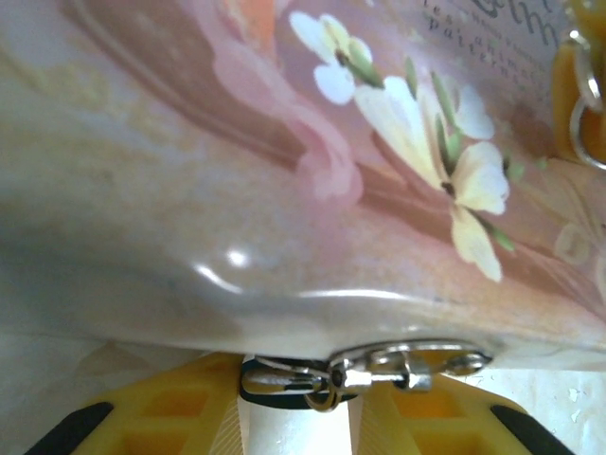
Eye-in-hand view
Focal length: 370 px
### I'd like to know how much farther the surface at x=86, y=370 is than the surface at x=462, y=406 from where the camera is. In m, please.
approx. 0.026 metres

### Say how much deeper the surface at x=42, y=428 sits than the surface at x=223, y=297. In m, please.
approx. 0.042 metres

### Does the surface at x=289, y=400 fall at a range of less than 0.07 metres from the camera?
no

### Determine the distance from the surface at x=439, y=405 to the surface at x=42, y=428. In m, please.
approx. 0.086 metres

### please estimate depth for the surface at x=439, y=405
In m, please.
approx. 0.071 metres

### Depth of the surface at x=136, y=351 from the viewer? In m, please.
approx. 0.097 metres

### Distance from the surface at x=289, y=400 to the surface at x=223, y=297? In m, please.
approx. 0.063 metres

